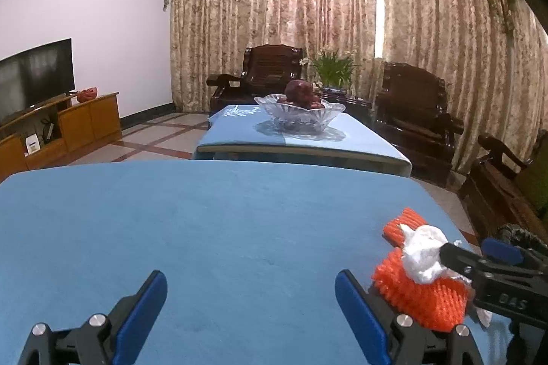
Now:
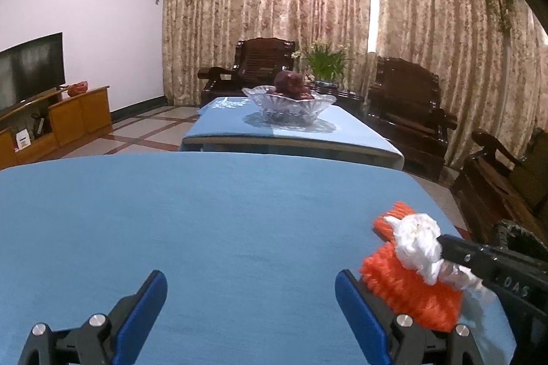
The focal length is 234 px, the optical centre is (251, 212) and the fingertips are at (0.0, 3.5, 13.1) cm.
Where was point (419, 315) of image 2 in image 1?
[427, 318]
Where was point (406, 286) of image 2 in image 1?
[414, 290]
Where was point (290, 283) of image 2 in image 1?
[292, 284]
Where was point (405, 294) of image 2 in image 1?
[414, 299]
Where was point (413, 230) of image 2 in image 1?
[420, 239]
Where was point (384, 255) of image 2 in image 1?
[394, 261]
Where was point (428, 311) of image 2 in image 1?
[435, 314]
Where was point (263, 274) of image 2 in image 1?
[266, 275]
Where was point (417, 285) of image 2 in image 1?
[424, 289]
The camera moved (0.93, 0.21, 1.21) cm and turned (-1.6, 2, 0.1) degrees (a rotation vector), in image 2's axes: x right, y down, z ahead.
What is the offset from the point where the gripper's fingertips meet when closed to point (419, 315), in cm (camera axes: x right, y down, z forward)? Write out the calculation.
In image 1: (427, 318)
Lens distortion: too large to triangulate
Depth by eye: about 14.2 cm
Right of the camera: about 14.0 cm
Down from the camera: about 8.5 cm
From the fingertips = (right, down, depth) - fingertips = (14.0, 8.5, 14.2) - (0.0, 3.5, 13.1) = (14.0, 5.0, 1.1) cm
Is that point where the fingertips would close? no
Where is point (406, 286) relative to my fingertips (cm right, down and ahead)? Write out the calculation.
In image 1: (414, 290)
Lens distortion: too large to triangulate
Depth by eye: about 16.0 cm
Right of the camera: about 13.2 cm
Down from the camera: about 6.3 cm
From the fingertips = (right, down, depth) - fingertips = (13.2, 6.3, 16.0) - (0.0, 3.5, 13.1) = (13.2, 2.8, 2.9) cm
Is that point where the fingertips would close? no
